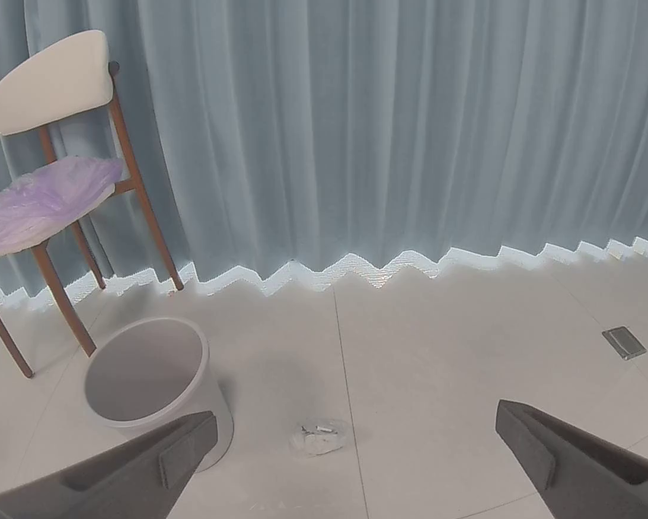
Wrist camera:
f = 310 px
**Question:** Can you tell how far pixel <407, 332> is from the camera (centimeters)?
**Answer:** Approximately 78.4 centimeters.

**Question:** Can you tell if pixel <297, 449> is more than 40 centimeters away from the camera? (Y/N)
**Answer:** Y.

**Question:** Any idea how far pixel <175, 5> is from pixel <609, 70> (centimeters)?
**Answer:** Approximately 119.5 centimeters.

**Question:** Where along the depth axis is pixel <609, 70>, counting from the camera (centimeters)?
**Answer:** Approximately 58.2 centimeters.

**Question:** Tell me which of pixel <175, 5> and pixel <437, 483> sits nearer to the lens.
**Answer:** Pixel <437, 483>.

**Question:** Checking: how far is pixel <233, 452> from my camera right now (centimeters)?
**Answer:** Approximately 54.6 centimeters.

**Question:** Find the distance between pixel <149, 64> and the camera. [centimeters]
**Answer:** Approximately 60.6 centimeters.

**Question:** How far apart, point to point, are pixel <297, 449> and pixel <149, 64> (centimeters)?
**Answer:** Approximately 90.4 centimeters.

